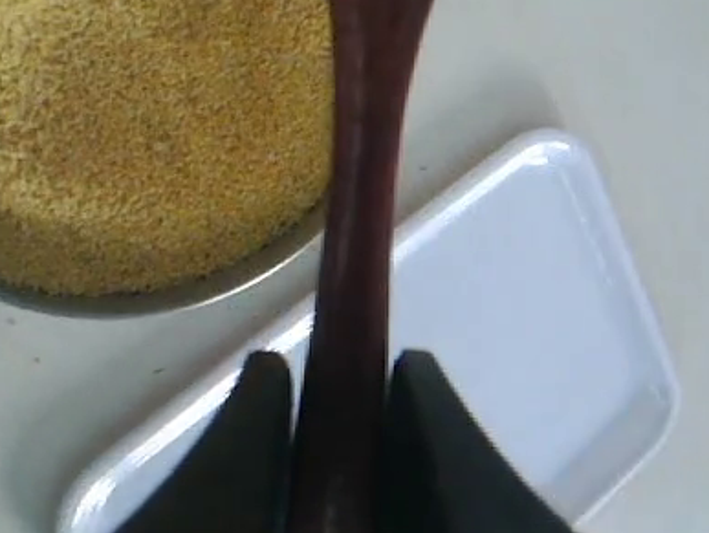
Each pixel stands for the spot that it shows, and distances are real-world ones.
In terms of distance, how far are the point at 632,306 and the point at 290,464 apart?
35.7 cm

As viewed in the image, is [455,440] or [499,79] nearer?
[455,440]

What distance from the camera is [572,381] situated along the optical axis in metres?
0.432

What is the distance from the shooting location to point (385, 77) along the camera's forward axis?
0.338 ft

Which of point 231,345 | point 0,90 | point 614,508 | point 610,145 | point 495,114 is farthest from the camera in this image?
point 614,508

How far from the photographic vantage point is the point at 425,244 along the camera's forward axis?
36.6 centimetres

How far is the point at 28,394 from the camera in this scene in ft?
0.998

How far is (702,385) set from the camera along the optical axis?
19.07 inches

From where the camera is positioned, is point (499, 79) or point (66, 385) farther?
point (499, 79)

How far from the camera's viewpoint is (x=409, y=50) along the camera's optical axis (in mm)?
104

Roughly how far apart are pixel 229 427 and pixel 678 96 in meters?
0.370

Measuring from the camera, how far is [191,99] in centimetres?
24.3

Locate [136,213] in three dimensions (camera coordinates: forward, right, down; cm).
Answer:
(23.6, -5.7, -1.4)

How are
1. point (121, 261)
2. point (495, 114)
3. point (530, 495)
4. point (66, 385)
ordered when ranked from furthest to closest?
point (495, 114) → point (66, 385) → point (121, 261) → point (530, 495)

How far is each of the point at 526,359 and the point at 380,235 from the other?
320 mm

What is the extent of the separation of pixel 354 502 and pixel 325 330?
0.064ft

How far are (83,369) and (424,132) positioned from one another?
153mm

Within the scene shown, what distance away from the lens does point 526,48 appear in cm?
36.4

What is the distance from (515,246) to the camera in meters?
0.389

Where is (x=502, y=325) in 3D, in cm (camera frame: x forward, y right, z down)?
(40.0, 6.5, 2.5)

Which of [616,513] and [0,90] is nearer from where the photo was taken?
[0,90]

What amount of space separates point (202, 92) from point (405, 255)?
0.461ft

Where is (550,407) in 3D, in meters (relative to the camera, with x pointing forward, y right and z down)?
(0.431, 0.091, 0.065)
